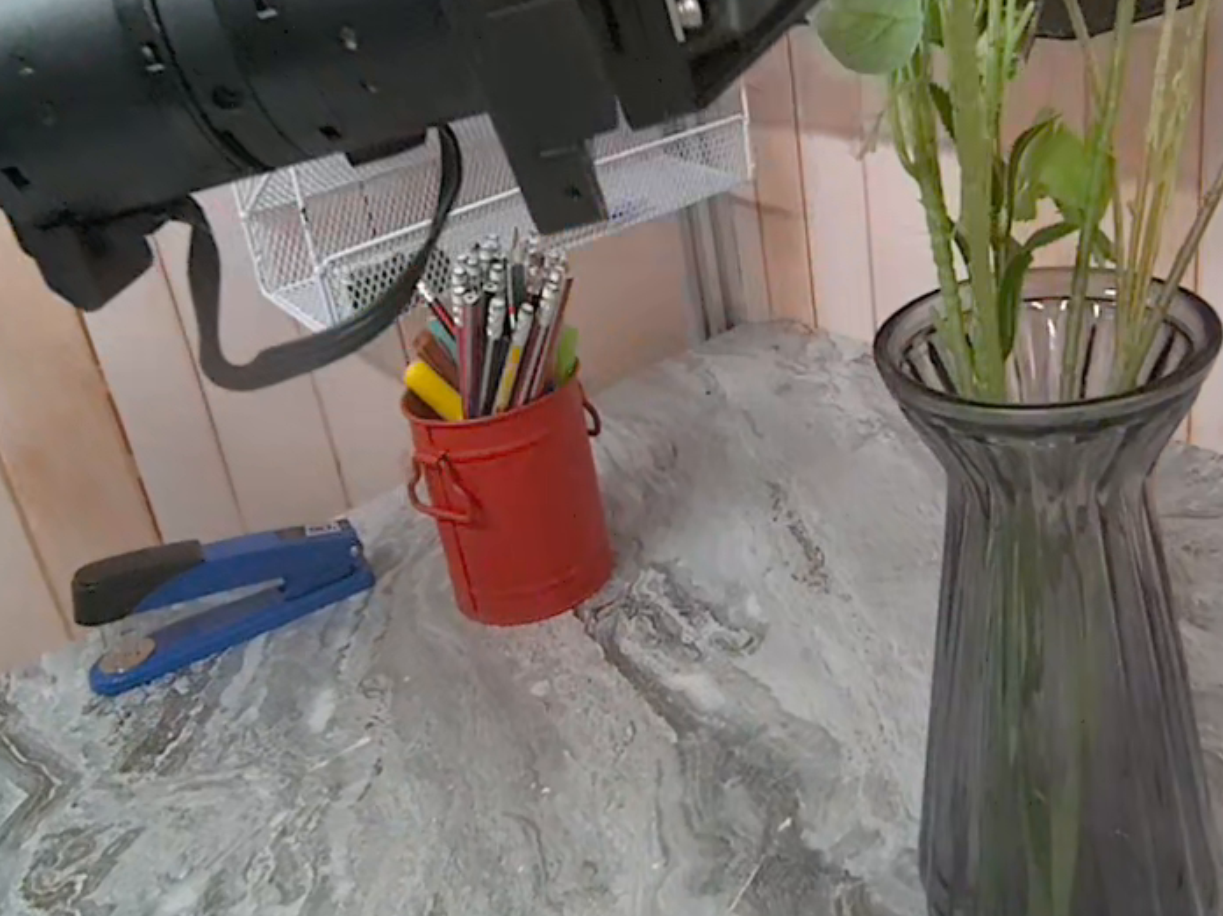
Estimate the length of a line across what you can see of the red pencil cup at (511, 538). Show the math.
Actual span: about 11.2 cm
Edges: (497, 415), (521, 624)
Span in pixels = sqrt((521 - 497)^2 + (624 - 415)^2) = 210 px
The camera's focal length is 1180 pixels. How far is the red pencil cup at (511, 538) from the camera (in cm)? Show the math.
Distance from the camera = focal length * actual span / span in pixels = 1180 * 11.2 / 210 = 62.9 cm
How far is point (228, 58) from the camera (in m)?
0.211
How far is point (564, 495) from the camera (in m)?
0.636
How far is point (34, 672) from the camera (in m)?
0.675
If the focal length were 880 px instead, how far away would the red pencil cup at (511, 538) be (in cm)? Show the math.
Distance from the camera = focal length * actual span / span in pixels = 880 * 11.2 / 210 = 46.9 cm
